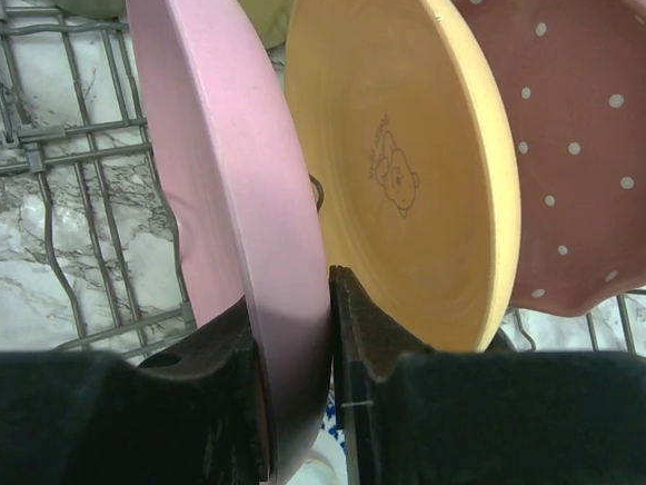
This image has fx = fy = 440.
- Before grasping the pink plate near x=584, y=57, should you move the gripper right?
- Yes.
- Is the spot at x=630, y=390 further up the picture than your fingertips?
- No.
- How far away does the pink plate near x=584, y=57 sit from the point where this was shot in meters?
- ~0.21 m.
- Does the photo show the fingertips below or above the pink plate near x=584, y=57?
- Below.
